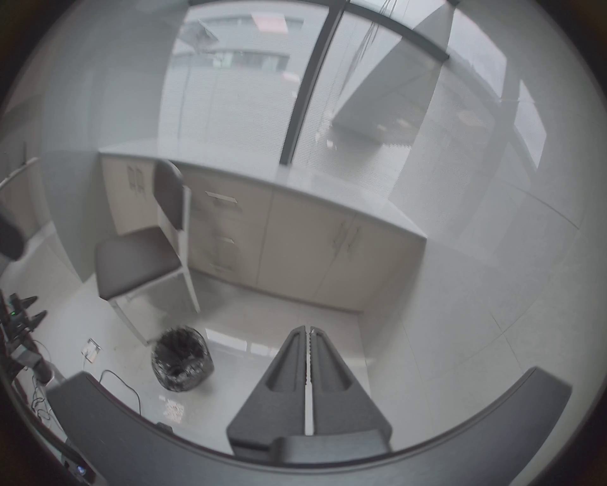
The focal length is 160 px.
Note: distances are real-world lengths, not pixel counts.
Operator: Point (326, 222) is how far from point (329, 308)?
Robot: Roughly 75.7 cm in a straight line.
Operator: From this vantage point, how far off is point (437, 211)?
Robot: About 69.2 cm from the camera.
Operator: Need the farther of point (326, 222) and point (207, 109) from the camera.
Robot: The farther one is point (207, 109).
Operator: Which is closer to where the photo was taken from, point (329, 308) or point (378, 166)?
Robot: point (378, 166)
Operator: Estimate the camera's range to point (269, 109).
Robot: 88.1 cm.
